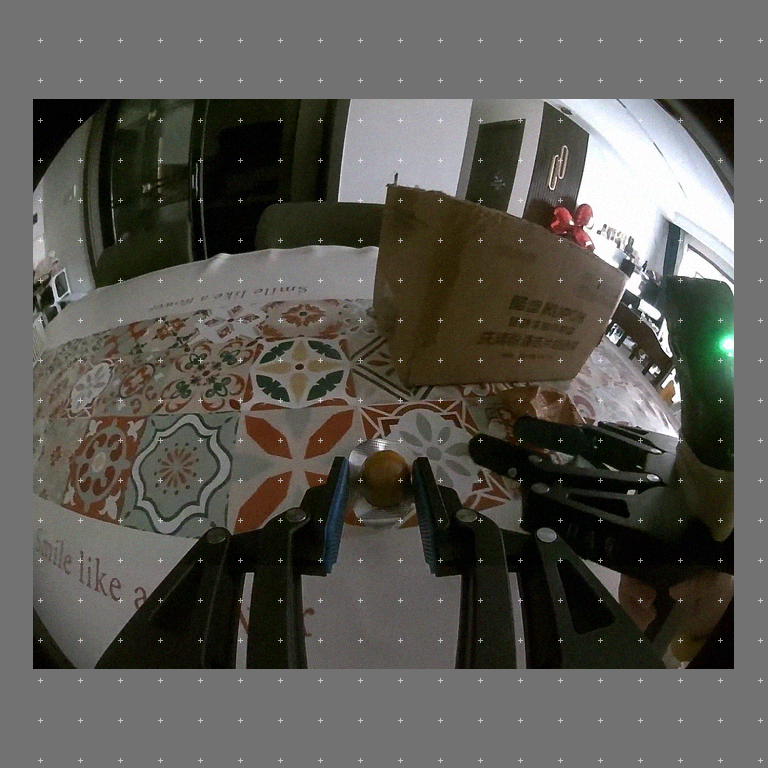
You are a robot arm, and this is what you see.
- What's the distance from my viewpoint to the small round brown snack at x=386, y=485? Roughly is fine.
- around 12 cm
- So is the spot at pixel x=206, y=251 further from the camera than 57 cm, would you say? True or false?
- true
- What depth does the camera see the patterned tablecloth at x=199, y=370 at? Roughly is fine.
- around 21 cm
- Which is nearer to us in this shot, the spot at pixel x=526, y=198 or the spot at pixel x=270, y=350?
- the spot at pixel x=270, y=350
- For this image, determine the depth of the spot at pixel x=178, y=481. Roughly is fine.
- around 14 cm
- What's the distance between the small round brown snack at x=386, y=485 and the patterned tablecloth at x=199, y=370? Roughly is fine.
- around 21 cm
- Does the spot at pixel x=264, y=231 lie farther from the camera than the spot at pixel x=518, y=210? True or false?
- false
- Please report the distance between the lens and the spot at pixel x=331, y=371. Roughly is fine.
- around 23 cm
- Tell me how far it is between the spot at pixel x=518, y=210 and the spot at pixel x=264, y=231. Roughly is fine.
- around 252 cm
